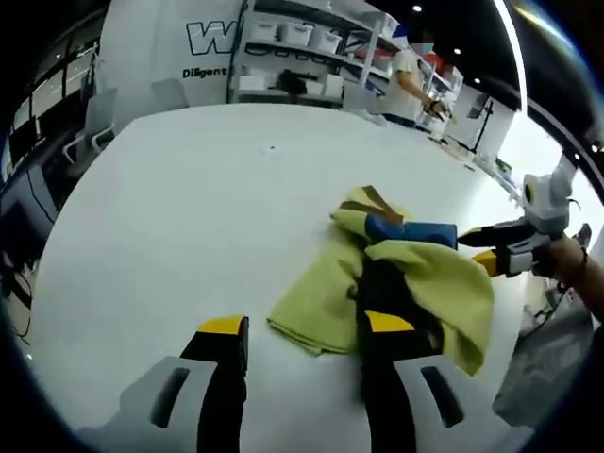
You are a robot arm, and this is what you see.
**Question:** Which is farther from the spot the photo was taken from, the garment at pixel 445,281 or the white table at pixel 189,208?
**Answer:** The white table.

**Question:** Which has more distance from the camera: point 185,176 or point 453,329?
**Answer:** Point 185,176.

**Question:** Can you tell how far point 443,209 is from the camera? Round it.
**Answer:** Approx. 15 in.

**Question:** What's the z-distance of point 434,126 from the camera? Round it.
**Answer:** Approx. 134 in.

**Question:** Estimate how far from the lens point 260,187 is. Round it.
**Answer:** Approx. 11 in.

